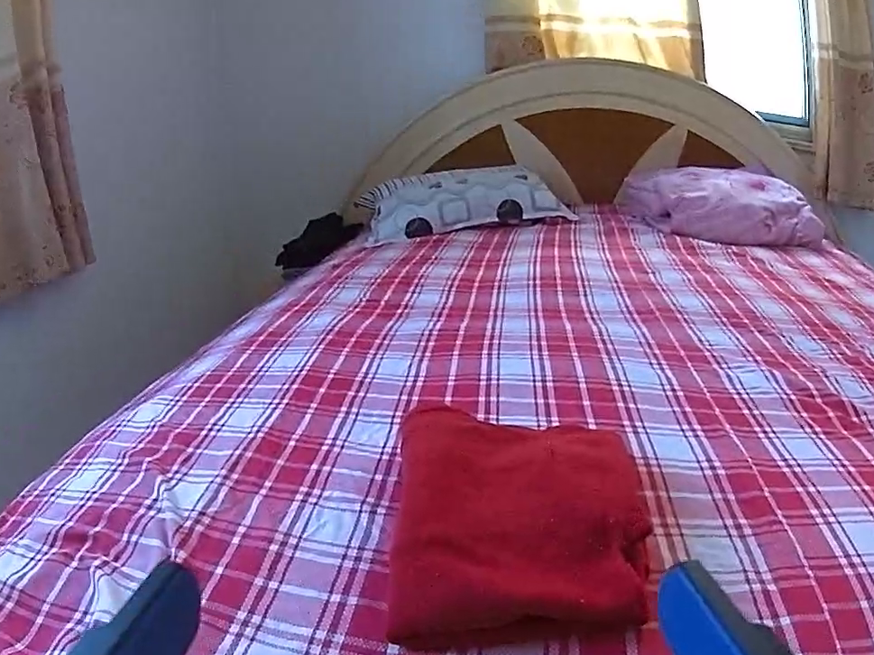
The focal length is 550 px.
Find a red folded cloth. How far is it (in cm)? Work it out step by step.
Position in the image: (520, 533)
Edges: (391, 526), (652, 526)
Size in pixels = 652 − 391 = 261 px
True size ≈ 19.4 cm
Distance = focal length × true size ÷ size in pixels = 550 × 19.4 ÷ 261 = 40.9 cm
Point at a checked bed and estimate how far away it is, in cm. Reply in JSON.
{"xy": [759, 370], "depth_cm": 62.4}
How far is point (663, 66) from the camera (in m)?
1.443
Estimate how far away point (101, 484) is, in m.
0.510
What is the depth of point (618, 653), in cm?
31.1
